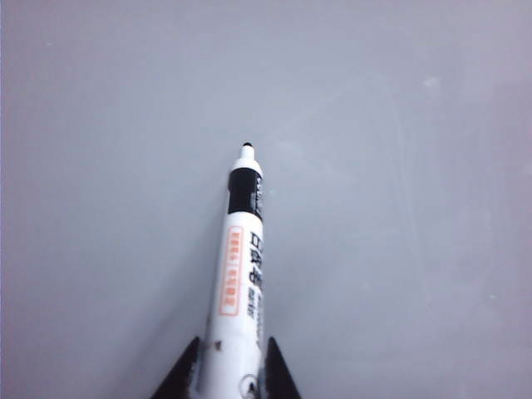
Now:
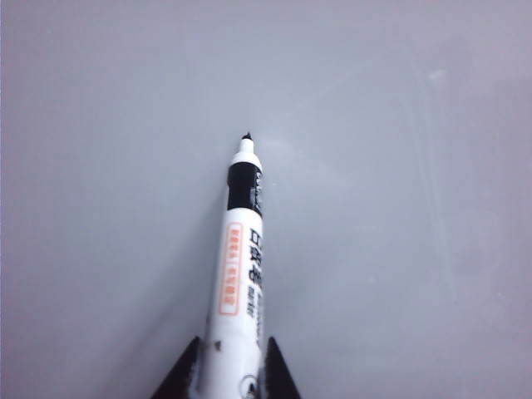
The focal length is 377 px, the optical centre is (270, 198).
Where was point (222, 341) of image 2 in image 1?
moved
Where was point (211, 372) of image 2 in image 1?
on the gripper
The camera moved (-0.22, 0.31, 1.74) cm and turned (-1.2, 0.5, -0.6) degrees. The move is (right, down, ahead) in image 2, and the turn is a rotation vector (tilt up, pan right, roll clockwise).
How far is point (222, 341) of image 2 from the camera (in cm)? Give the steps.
In image 1: it moved, so can't triangulate
Depth by eye: about 8.8 cm
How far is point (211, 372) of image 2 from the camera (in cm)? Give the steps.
In image 1: it moves with the camera, so can't triangulate
Depth by eye: about 8.2 cm
